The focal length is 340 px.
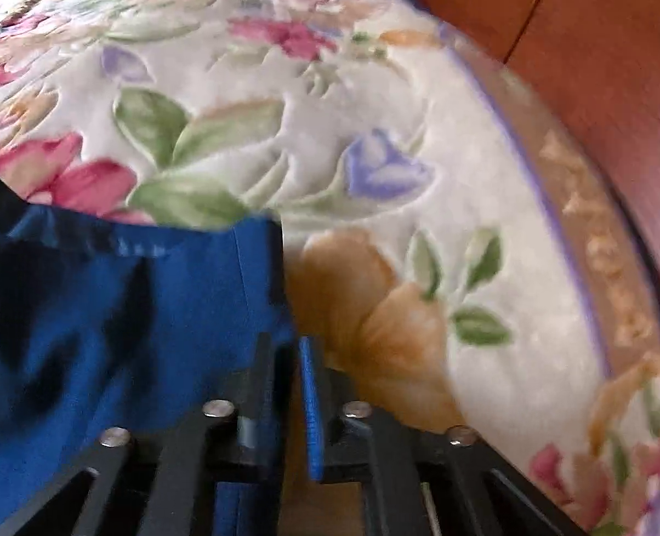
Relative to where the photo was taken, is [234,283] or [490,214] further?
[490,214]

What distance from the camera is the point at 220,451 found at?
0.212ft

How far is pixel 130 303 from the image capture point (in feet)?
0.397

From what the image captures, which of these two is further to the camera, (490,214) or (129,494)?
(490,214)

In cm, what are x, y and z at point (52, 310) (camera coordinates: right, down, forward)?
(-11.8, 2.0, 10.8)

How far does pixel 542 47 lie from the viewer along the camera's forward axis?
476 mm

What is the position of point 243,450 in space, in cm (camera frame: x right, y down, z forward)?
(-1.8, 4.1, 6.6)

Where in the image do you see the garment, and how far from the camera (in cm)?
(43, 324), 10.4 cm

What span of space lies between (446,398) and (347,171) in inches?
5.57

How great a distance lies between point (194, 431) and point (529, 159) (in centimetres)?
29.7

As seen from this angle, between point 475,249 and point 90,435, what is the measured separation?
0.222 m

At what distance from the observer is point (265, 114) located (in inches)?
8.20

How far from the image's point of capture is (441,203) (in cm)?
21.7

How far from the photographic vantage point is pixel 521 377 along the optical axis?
0.158 metres

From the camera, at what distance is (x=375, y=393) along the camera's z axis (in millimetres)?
136

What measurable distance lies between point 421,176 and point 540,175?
11.4cm

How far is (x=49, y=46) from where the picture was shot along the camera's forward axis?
0.188 metres

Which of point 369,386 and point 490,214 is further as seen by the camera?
point 490,214
